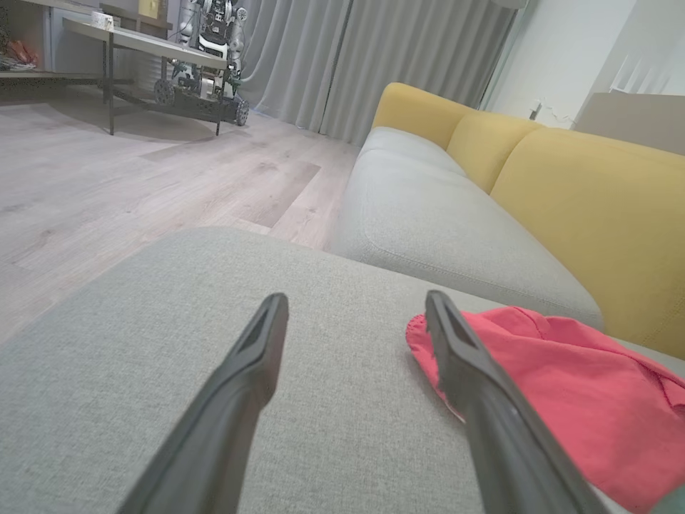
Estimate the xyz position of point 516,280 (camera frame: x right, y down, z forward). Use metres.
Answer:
(0.337, 0.046, 0.671)

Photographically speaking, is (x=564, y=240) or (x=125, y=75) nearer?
(x=564, y=240)

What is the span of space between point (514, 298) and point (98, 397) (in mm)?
645

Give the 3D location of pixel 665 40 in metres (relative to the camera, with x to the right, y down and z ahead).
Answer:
(1.417, -0.952, 1.398)

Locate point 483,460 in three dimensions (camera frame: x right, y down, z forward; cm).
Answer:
(2.7, 3.9, 6.7)

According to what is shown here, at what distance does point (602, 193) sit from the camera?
2.859 feet

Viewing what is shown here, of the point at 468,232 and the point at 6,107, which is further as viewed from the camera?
the point at 6,107

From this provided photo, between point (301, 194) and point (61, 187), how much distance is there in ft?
3.05

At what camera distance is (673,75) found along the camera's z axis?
137.1cm

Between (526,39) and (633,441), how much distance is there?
3.09 metres

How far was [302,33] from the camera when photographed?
3.09 metres

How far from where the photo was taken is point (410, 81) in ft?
10.50

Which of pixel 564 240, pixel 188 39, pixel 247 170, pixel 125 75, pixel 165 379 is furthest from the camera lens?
pixel 125 75

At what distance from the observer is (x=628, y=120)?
4.264 ft

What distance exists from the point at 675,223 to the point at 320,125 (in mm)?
3169

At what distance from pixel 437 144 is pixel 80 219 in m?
2.11

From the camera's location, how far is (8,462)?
184mm

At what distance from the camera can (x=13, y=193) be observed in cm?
105.6

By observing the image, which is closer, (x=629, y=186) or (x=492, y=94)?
(x=629, y=186)

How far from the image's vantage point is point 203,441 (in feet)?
0.22

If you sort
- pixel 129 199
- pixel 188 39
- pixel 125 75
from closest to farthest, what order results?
pixel 129 199 < pixel 188 39 < pixel 125 75

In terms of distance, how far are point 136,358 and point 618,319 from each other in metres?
0.86

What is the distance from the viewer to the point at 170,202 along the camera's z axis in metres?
1.27
